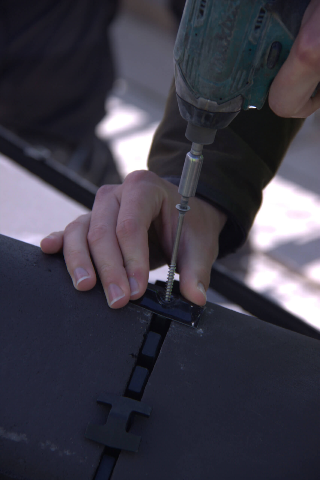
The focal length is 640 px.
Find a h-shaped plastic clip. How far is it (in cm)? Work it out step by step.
Pixel: (118, 423)
Endpoints: (104, 444), (133, 400)
Apparent size = √((133 − 104)² + (444 − 400)²) = 53 px
Real size ≈ 4.1 cm
Distance = focal length × real size / apparent size = 640 × 4.1 / 53 = 49.5 cm
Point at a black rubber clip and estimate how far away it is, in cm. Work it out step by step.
Pixel: (170, 307)
Endpoints: (143, 295), (200, 318)
Apparent size = √((200 − 143)² + (318 − 295)²) = 61 px
Real size ≈ 5.6 cm
Distance = focal length × real size / apparent size = 640 × 5.6 / 61 = 58.8 cm
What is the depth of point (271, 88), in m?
0.516
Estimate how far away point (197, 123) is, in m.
0.527
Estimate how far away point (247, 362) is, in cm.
54.1
